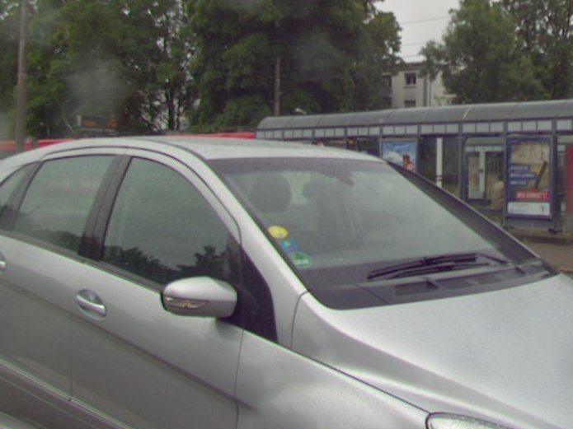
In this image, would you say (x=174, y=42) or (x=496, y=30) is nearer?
(x=496, y=30)

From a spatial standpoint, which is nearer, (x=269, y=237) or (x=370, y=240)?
(x=370, y=240)

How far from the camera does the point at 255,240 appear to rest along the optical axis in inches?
195

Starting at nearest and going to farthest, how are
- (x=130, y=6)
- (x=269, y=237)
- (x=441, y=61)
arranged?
1. (x=269, y=237)
2. (x=441, y=61)
3. (x=130, y=6)

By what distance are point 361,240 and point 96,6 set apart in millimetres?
53488

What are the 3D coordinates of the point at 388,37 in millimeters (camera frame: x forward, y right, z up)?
(70851, 9008, 15120)

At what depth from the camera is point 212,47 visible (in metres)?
49.1

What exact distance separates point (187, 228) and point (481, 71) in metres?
51.5

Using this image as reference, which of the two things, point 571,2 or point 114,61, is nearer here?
point 114,61

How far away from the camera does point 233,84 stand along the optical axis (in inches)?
1897

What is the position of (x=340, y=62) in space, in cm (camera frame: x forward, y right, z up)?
(5044, 337, 920)

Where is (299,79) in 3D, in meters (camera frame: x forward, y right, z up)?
(49.97, 0.87, 8.01)

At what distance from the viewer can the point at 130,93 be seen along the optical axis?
56.7 meters

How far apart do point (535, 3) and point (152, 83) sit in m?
30.7

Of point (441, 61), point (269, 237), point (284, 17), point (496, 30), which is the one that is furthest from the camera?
point (441, 61)

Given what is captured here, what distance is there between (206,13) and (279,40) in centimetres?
457

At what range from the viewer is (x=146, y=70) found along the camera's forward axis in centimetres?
5864

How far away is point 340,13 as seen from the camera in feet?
162

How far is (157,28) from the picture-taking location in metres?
60.1

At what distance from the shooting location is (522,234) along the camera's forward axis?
12.1ft

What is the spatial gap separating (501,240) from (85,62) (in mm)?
56482

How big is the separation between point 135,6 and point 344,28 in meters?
16.1

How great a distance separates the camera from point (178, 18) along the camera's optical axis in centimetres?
5789
